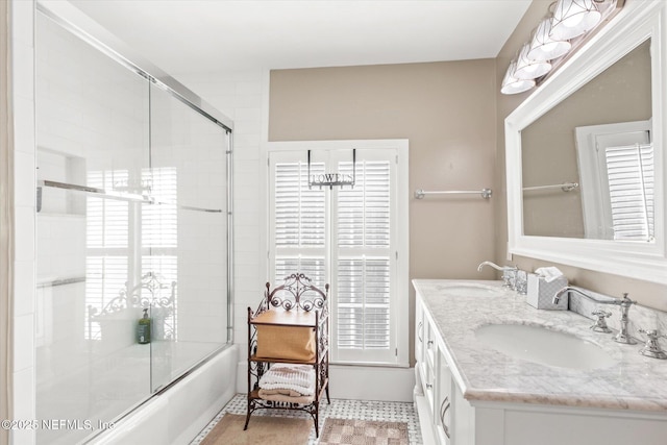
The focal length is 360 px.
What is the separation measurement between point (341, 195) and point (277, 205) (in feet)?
1.60

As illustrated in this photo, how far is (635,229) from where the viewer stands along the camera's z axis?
1.16m

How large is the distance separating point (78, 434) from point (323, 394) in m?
1.55

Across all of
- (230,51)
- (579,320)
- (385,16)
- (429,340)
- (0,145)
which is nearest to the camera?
(0,145)

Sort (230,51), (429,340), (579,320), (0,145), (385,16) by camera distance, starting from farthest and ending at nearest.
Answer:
(230,51)
(385,16)
(429,340)
(579,320)
(0,145)

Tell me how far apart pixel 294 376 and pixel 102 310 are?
117cm

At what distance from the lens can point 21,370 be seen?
3.69 feet

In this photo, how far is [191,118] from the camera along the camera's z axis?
7.84 feet

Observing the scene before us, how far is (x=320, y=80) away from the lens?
276 cm

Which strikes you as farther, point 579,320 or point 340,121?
point 340,121

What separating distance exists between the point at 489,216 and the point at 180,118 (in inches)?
86.3

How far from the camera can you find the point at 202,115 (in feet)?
8.15

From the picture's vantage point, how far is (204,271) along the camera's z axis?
2586mm

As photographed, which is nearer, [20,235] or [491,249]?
[20,235]

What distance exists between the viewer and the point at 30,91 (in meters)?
1.17

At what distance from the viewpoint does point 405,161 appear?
2.64 meters

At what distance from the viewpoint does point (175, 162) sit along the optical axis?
2.24 metres

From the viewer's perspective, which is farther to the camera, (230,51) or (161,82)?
(230,51)

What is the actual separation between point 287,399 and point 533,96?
2175 millimetres

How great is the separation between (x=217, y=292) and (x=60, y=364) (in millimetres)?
1129

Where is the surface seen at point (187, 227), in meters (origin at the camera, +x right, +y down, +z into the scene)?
(-0.96, 0.03, 2.38)

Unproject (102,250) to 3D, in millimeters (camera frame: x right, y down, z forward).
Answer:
(-1176, 143, 1846)

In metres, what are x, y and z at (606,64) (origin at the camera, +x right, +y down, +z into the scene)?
(0.97, -0.57, 1.29)
